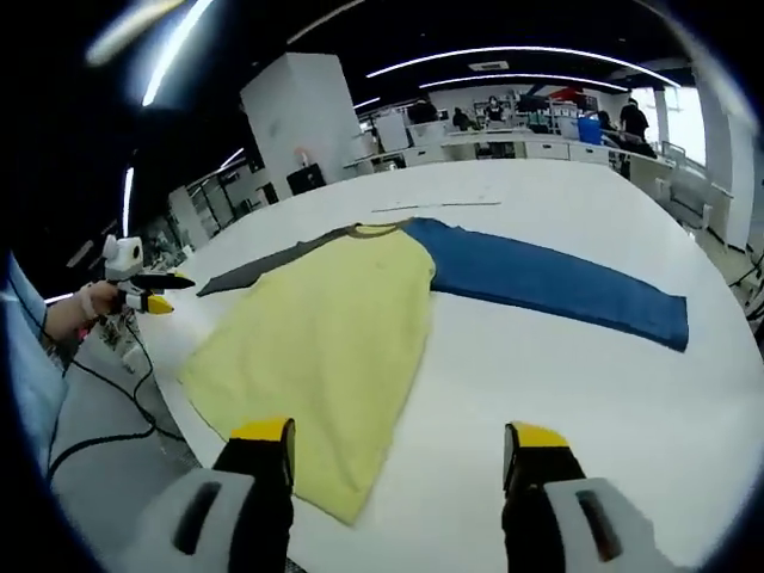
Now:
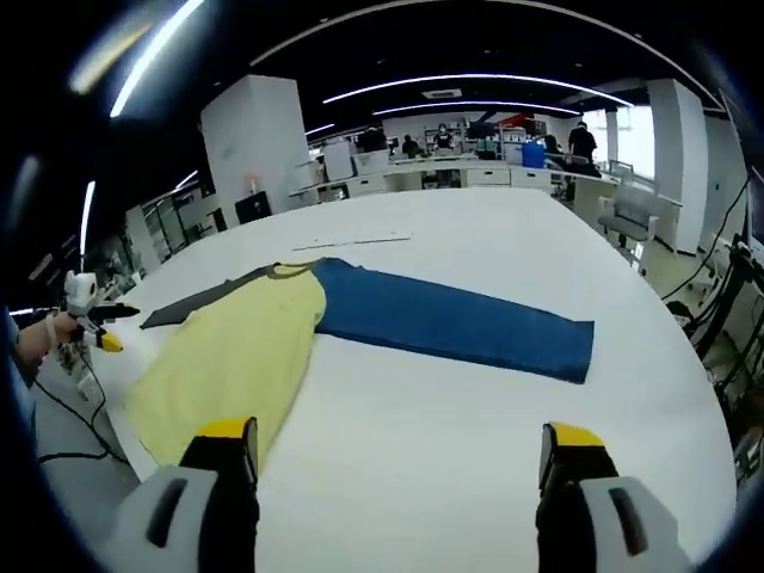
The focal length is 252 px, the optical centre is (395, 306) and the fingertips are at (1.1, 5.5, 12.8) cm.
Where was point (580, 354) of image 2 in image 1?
[679, 326]
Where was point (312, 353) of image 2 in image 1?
[432, 312]
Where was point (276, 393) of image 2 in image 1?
[394, 353]
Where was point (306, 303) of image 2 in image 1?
[410, 261]
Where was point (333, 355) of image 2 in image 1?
[456, 313]
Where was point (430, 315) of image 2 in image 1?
[547, 277]
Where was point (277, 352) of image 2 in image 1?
[385, 310]
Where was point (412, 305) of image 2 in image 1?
[526, 265]
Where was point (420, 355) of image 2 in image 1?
[549, 315]
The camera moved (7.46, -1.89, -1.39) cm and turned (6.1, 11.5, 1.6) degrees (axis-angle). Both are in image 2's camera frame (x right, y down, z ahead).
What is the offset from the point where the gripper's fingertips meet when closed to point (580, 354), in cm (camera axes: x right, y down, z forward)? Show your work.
In image 1: (679, 326)
Lens distortion: too large to triangulate
Estimated depth ≈ 19.1 cm
Right of the camera ≈ 17.8 cm
Down from the camera ≈ 4.5 cm
From the fingertips = (right, down, depth) - fingertips = (17.8, 4.5, 19.1) - (1.1, 5.5, 12.8) = (16.7, -1.0, 6.3) cm
Between the fingers? no
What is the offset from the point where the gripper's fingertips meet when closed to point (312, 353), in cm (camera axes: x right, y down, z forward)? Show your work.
In image 1: (432, 312)
Lens distortion: small
Corrected for the turn = (432, 312) rotated by (-6.1, -11.5, -1.6) degrees = (382, 339)
Shift in x = 382 - 312 = 70 px
Pixels from centre = 382 - 395 = -13 px
Depth = (focal length · move right - pixels from centre · move ahead) / shift = (252 · 7.46 - (-13) · (-1.39)) / 70 = (1879.92 - 18.07) / 70 = 1861.85 / 70 = 26.6 cm
Right of the camera ≈ -9.2 cm
Down from the camera ≈ 5.2 cm
From the fingertips = (right, down, depth) - fingertips = (-9.2, 5.2, 26.6) - (1.1, 5.5, 12.8) = (-10.3, -0.3, 13.8) cm
Between the fingers? no
